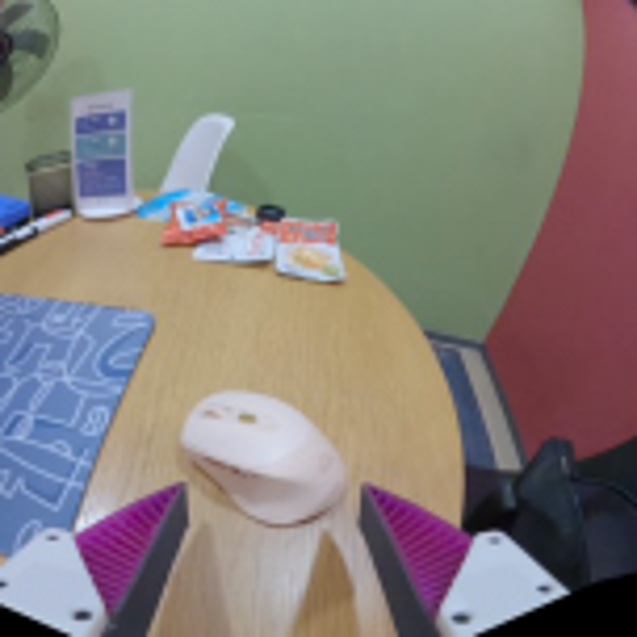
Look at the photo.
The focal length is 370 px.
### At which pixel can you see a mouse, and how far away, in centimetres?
(266, 458), 19 cm

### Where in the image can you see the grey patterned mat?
(14, 400)

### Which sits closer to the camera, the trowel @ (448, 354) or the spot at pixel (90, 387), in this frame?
Not in the image.

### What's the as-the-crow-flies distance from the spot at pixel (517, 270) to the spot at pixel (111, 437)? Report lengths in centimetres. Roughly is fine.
164

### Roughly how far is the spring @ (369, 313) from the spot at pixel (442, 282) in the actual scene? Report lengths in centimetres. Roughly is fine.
Not in view.

